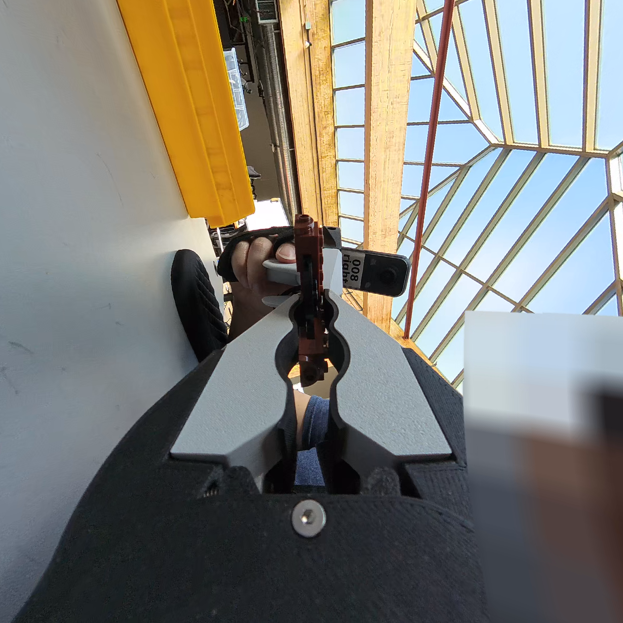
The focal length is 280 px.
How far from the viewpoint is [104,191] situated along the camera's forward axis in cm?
18.1

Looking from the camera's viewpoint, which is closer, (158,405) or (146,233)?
(158,405)

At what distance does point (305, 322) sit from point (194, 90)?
412mm

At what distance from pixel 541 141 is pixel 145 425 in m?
6.683

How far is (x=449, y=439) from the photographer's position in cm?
6.5

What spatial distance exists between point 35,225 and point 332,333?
122 millimetres

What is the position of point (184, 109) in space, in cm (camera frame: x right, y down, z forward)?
(-16.8, -26.5, 38.9)

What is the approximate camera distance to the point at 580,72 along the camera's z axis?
12.587ft

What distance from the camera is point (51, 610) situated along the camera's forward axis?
43 mm

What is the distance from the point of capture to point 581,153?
4.325 meters

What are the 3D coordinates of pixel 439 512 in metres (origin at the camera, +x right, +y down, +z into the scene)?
(0.023, 0.036, 0.049)

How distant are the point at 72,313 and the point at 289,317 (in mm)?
92

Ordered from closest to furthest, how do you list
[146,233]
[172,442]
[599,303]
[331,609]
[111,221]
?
1. [331,609]
2. [172,442]
3. [111,221]
4. [146,233]
5. [599,303]

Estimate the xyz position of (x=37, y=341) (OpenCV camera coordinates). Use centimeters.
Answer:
(-9.4, 1.1, 9.9)

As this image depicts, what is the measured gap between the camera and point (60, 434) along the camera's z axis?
9.8 centimetres

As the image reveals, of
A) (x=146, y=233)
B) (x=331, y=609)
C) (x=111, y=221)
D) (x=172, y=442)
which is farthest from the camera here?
(x=146, y=233)

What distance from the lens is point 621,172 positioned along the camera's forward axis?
3.911m

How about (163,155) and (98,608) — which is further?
(163,155)

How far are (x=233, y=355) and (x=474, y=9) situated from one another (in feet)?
23.347

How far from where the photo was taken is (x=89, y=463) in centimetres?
10.8

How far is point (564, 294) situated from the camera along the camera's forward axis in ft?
14.574

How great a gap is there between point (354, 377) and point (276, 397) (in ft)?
0.076

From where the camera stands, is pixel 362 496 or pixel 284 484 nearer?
pixel 362 496
